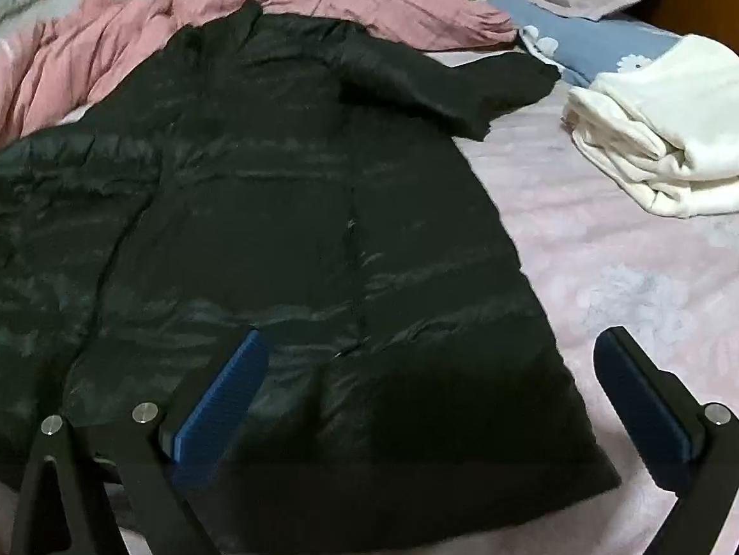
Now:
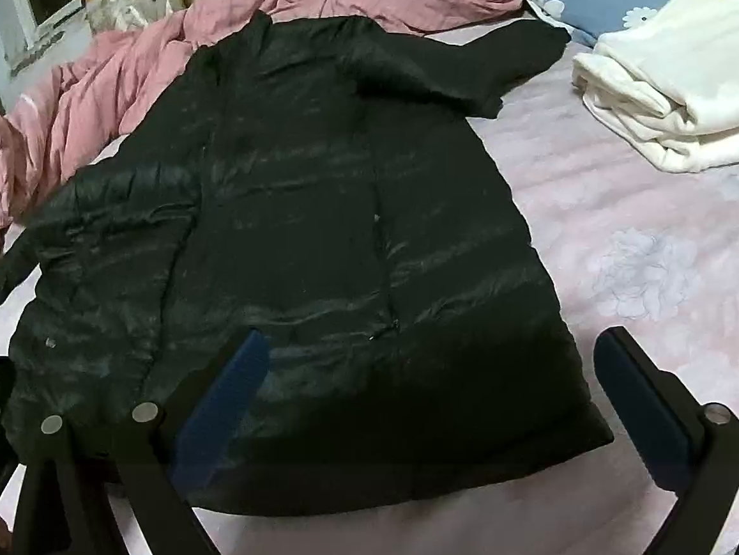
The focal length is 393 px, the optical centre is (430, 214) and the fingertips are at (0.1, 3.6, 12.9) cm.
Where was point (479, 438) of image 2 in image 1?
[467, 484]
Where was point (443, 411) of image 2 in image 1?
[422, 448]
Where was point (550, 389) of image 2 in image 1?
[546, 432]
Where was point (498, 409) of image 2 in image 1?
[488, 450]
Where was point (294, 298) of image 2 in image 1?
[250, 299]
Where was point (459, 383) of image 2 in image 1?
[441, 417]
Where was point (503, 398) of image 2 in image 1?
[494, 437]
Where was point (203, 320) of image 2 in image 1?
[142, 308]
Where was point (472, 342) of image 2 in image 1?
[454, 371]
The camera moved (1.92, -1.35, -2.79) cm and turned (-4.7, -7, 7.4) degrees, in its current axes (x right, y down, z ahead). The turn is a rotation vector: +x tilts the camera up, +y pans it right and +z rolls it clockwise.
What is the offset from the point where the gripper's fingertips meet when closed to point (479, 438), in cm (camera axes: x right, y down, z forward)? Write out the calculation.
Match in image 1: (467, 484)
Lens distortion: noticeable, but triangulation still works here
Without the rotation = (467, 484) rotated by (4.7, 7, -7.4) degrees = (545, 435)
Disparity in x = 545 - 479 = 66 px
Pixels from centre = 545 - 430 = 115 px
Depth = (focal length * move right - pixels from centre * move ahead) / disparity = (393 * 1.92 - 115 * (-2.79)) / 66 = (754.56 - (-320.85)) / 66 = 1075.41 / 66 = 16.3 cm
Right of the camera ≈ 2.3 cm
Down from the camera ≈ 10.6 cm
Offset = (right, down, depth) - fingertips = (2.3, 10.6, 16.3) - (0.1, 3.6, 12.9) = (2.2, 7.0, 3.4) cm
Between the fingers? no
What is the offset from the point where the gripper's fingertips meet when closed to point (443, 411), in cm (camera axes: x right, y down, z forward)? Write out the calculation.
Match in image 1: (422, 448)
Lens distortion: noticeable, but triangulation still works here
Without the rotation = (422, 448) rotated by (4.7, 7, -7.4) degrees = (497, 404)
Disparity in x = 497 - 443 = 54 px
Pixels from centre = 497 - 430 = 67 px
Depth = (focal length * move right - pixels from centre * move ahead) / disparity = (393 * 1.92 - 67 * (-2.79)) / 54 = (754.56 - (-186.93)) / 54 = 941.49 / 54 = 17.4 cm
Right of the camera ≈ 0.6 cm
Down from the camera ≈ 9.6 cm
Offset = (right, down, depth) - fingertips = (0.6, 9.6, 17.4) - (0.1, 3.6, 12.9) = (0.5, 6.0, 4.5) cm
Between the fingers? no
